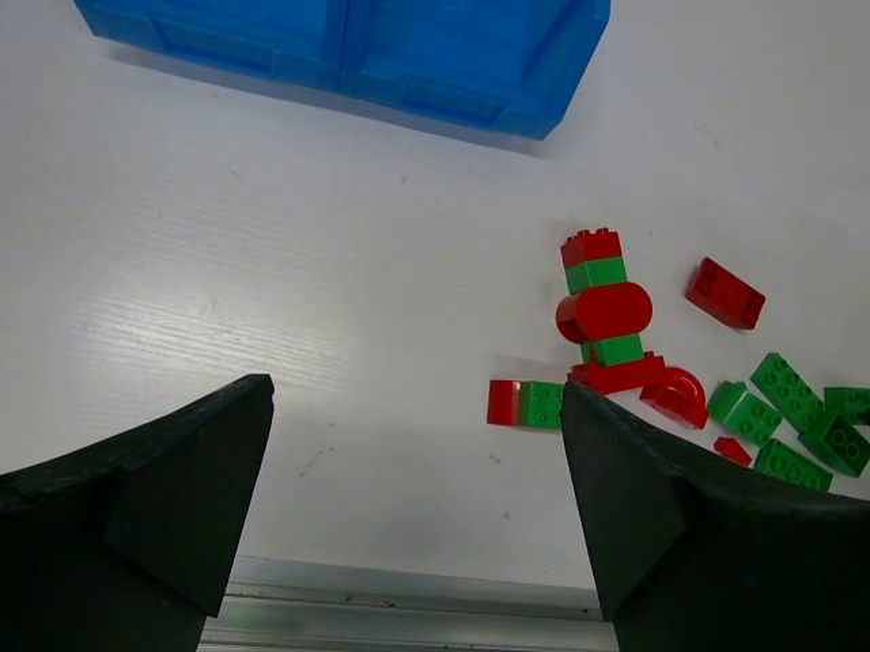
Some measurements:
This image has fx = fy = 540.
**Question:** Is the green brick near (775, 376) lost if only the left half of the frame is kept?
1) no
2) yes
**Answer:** 2) yes

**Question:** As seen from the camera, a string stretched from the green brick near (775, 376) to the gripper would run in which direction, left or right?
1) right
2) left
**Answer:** 2) left

